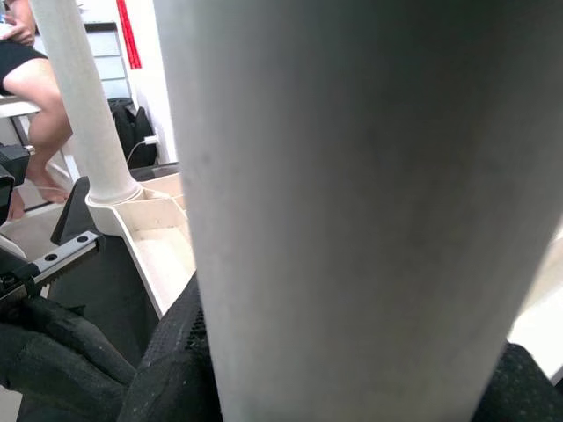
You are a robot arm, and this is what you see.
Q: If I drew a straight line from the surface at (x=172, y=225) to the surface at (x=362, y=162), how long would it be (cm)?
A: That's roughly 37.4cm.
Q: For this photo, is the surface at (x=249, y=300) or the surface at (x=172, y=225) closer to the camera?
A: Going with the surface at (x=249, y=300).
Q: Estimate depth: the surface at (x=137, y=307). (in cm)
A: That's 29.6cm.
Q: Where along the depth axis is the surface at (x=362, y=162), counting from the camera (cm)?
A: Its depth is about 4.4cm.
